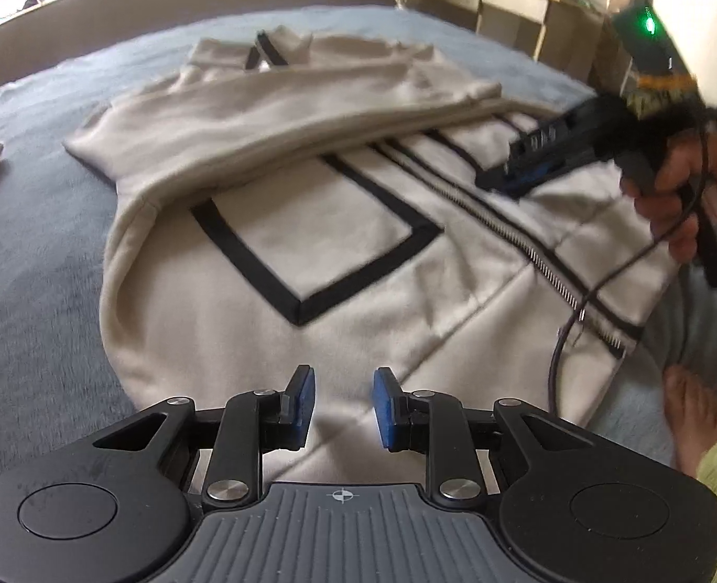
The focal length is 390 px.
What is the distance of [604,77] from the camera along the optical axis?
119.4 centimetres

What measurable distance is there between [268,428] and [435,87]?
423 millimetres

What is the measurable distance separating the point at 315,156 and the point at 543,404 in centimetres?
23.4

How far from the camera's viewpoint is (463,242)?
24.4cm

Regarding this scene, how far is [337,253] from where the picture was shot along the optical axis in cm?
23.0

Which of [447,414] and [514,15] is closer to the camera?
[447,414]

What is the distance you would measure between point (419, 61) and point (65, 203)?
47.2 cm

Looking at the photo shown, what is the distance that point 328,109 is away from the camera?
1.144 feet

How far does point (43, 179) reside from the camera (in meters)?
0.26

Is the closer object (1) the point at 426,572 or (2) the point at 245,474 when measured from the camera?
(1) the point at 426,572

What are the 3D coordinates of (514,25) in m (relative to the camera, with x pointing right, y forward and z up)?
(0.689, 1.317, 1.138)

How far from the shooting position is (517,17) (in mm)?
1283

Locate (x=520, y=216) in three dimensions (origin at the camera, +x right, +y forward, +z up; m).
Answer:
(0.116, 0.263, 0.053)

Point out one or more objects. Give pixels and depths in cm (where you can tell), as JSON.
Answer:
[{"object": "cable", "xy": [556, 358]}, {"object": "beige zip-up jacket", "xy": [343, 233], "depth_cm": 24.1}, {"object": "blue bedspread", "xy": [13, 296], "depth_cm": 18.1}]

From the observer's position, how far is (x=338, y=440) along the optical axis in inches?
6.25

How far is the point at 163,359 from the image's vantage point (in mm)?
171

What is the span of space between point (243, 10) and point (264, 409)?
162.2 centimetres
